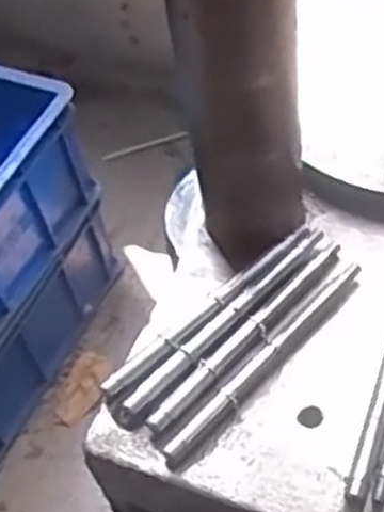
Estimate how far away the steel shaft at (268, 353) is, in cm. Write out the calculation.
Opposite edges: (339, 258), (170, 470)
Real size ≈ 15.8 cm
Size in pixels = sqrt((339 - 170)^2 + (470 - 258)^2) = 271 px
Focal length ≈ 850 px
Distance = focal length * real size / size in pixels = 850 * 15.8 / 271 = 49.6 cm
